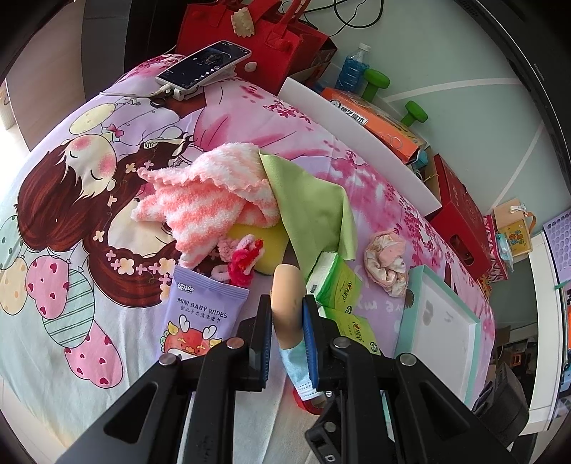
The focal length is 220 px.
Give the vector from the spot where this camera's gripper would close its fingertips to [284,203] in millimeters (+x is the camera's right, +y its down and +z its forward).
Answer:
(0, -66, 30)

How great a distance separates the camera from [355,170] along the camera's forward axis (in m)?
0.333

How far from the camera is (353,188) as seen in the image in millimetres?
310

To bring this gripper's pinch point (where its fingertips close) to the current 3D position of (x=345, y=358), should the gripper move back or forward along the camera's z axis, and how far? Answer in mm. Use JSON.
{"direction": "back", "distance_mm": 62}

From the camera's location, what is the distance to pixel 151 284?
6.34 inches

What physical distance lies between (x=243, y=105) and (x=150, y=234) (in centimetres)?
23.9

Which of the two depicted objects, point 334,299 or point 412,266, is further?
point 412,266

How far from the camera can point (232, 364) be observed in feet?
0.224

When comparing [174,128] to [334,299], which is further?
[174,128]

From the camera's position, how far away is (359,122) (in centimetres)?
36.6

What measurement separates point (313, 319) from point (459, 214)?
559 mm

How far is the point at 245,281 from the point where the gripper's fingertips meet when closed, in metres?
0.048

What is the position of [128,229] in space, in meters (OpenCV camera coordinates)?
(-0.146, -0.015, 0.167)

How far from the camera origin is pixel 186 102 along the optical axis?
24.5 cm

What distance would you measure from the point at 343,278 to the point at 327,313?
0.040 meters

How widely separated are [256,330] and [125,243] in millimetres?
158

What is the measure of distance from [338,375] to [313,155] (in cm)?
29.8

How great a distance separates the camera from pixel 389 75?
0.434 m

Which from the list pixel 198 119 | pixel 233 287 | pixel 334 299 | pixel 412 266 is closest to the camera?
pixel 233 287

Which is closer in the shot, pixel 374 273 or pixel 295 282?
pixel 295 282

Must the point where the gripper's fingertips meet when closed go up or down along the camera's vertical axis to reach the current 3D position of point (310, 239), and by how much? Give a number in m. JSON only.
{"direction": "up", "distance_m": 0.040}

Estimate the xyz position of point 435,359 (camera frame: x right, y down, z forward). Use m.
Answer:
(0.255, 0.192, 0.269)

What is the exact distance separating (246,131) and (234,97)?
0.087 meters

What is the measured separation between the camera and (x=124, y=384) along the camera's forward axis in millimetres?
119

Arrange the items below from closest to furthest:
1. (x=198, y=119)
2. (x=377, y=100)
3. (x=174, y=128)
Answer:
(x=174, y=128)
(x=198, y=119)
(x=377, y=100)

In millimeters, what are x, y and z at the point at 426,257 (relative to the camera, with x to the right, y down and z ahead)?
(264, 21, 346)

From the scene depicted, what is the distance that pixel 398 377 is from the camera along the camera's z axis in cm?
5.8
